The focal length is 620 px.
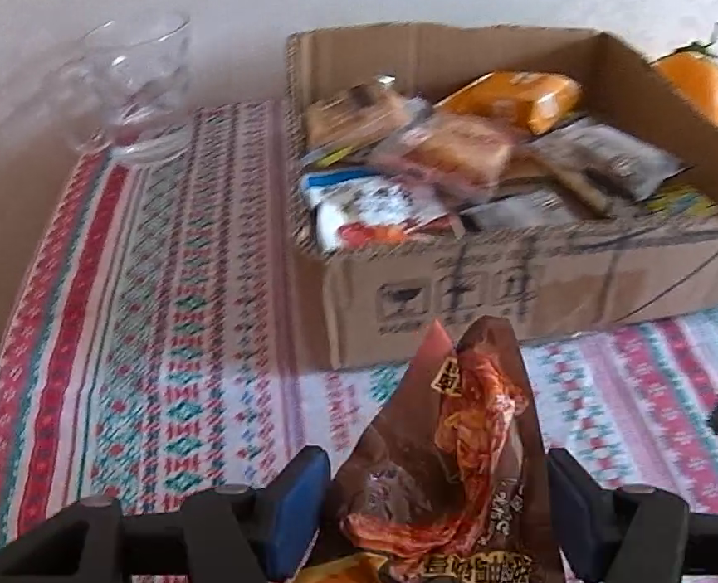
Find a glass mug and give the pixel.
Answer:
[136, 97]

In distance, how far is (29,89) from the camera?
44.4 centimetres

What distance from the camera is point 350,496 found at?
0.134 meters

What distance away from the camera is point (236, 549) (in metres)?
0.081

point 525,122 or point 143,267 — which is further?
point 525,122

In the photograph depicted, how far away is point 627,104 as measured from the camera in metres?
0.424

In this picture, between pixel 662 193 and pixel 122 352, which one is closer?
pixel 122 352

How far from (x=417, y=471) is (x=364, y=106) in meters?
0.274

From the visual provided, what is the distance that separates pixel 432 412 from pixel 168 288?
21.6 centimetres

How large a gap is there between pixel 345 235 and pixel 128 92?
0.204m

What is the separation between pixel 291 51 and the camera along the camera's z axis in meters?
0.389

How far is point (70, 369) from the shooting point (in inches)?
11.18

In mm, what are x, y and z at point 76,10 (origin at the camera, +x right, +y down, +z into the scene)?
(-226, -218, 412)

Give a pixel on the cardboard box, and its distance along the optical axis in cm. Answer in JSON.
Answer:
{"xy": [610, 279], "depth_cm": 26.3}

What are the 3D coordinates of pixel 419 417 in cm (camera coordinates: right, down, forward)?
(1.4, 3.1, 14.8)

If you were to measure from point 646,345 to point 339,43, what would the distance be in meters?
0.292

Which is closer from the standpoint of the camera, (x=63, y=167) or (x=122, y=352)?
(x=122, y=352)

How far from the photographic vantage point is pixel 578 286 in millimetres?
262

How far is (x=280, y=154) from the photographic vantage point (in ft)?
1.417
